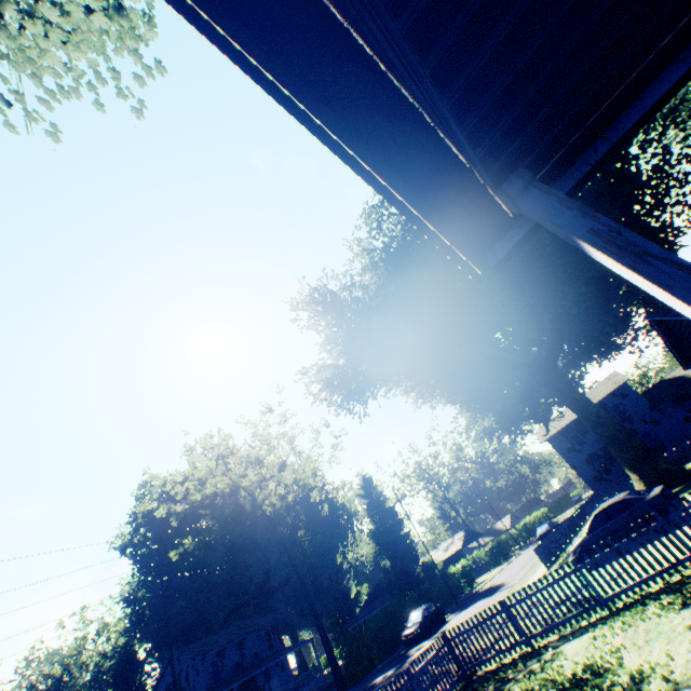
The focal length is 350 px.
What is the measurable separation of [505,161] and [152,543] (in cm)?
6803

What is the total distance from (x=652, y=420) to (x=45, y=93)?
4737 cm

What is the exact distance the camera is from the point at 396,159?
267 cm

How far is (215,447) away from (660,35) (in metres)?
59.0

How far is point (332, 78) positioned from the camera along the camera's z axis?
7.60 ft

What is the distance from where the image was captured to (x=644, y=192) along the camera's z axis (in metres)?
19.9

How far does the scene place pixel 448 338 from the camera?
25594 mm

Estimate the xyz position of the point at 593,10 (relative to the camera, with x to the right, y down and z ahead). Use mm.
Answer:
(1464, -1980, 2041)

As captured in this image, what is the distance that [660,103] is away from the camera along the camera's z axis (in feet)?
8.80

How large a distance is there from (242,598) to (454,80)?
71.8 meters

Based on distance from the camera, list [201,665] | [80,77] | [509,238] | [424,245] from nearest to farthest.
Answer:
[509,238] < [80,77] < [424,245] < [201,665]

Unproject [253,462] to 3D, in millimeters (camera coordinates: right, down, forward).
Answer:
(-7790, 9886, 29156)

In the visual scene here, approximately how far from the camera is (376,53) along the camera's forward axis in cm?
218

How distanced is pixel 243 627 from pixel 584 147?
54943mm

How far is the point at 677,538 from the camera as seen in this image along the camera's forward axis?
28.0ft

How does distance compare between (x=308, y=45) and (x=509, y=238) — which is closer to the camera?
(x=308, y=45)

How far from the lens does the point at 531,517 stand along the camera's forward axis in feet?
222

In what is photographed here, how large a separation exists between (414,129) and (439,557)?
70318 millimetres

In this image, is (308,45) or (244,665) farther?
(244,665)

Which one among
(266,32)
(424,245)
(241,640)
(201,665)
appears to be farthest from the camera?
(241,640)

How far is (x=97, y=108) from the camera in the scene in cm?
759

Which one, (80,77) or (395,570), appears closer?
(80,77)

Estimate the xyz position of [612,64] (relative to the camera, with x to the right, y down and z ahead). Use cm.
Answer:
(184, -194, 238)
